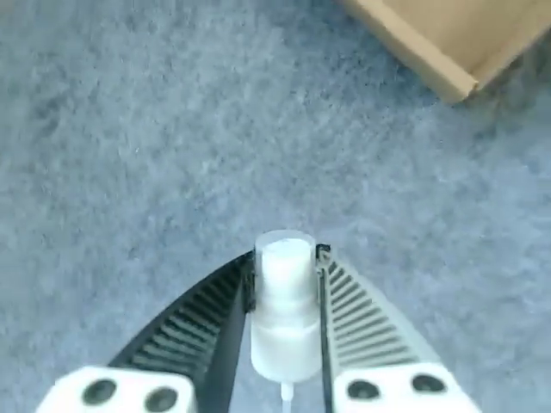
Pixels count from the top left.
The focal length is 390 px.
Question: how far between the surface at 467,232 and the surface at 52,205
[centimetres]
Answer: Approximately 22.2 centimetres.

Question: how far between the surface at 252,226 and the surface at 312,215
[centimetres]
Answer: Approximately 3.2 centimetres.

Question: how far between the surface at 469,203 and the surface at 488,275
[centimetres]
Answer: Approximately 3.5 centimetres.

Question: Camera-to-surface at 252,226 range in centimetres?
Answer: Approximately 19.9 centimetres.

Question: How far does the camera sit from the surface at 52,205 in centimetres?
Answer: Approximately 22.7 centimetres.

